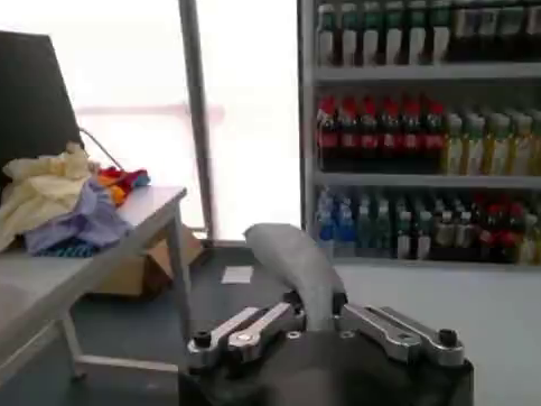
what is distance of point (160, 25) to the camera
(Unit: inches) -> 75.1
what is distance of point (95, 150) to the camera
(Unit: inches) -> 88.1
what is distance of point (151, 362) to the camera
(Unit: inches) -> 53.2
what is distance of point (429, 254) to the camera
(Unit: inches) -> 53.1
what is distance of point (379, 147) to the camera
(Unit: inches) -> 50.4
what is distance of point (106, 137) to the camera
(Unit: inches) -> 86.1
